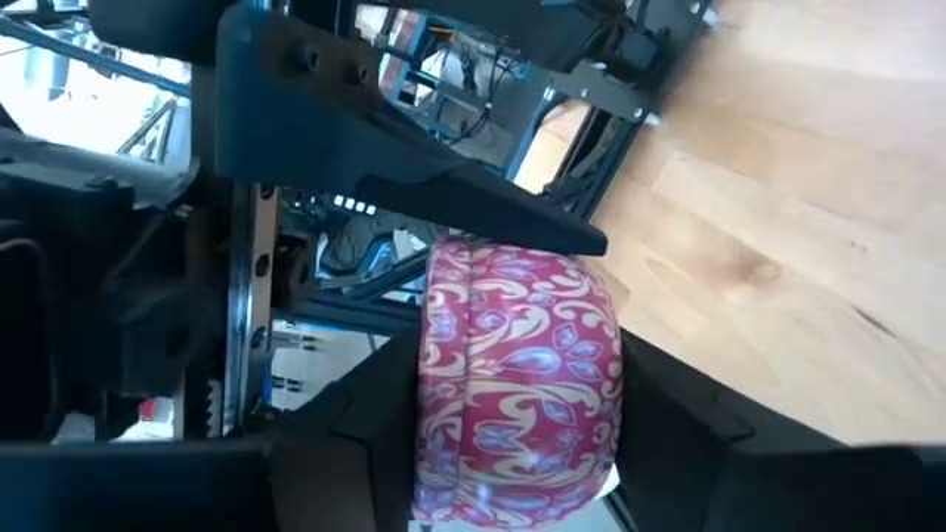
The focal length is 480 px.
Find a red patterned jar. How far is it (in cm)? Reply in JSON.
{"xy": [521, 356], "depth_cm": 8.4}
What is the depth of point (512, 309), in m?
0.089
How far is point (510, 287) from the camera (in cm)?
9.3
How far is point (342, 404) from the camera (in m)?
0.068
